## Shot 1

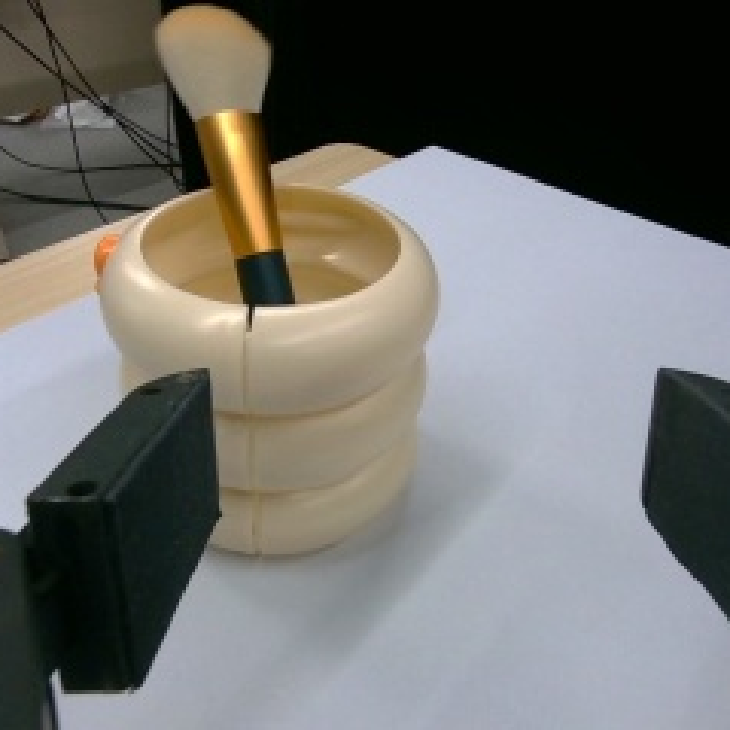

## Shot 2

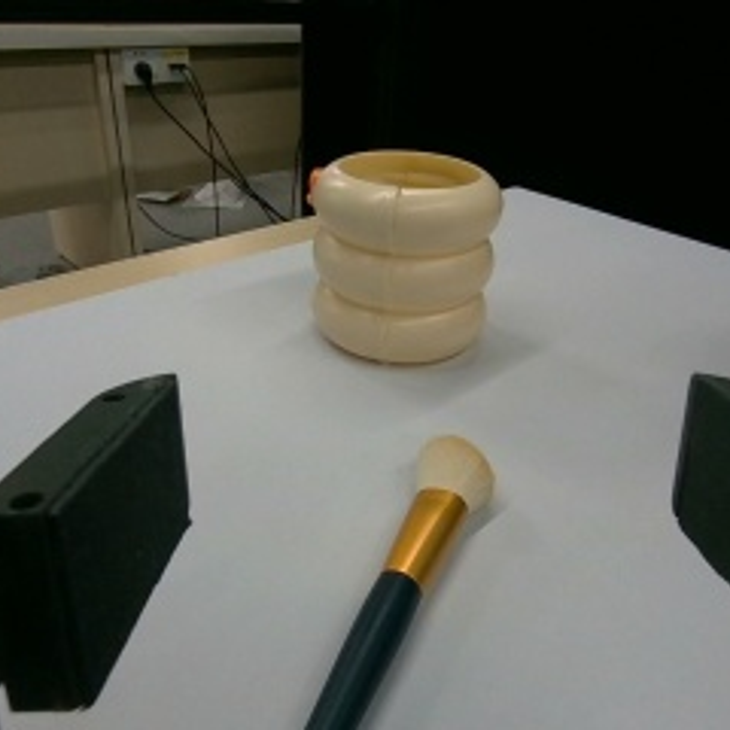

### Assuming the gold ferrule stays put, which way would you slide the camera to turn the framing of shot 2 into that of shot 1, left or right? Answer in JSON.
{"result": "right"}

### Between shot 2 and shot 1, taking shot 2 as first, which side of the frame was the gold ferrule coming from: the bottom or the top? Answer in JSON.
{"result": "the bottom"}

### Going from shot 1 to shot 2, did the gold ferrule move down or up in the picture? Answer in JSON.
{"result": "down"}

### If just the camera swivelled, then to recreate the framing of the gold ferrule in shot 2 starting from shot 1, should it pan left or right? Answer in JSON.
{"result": "left"}

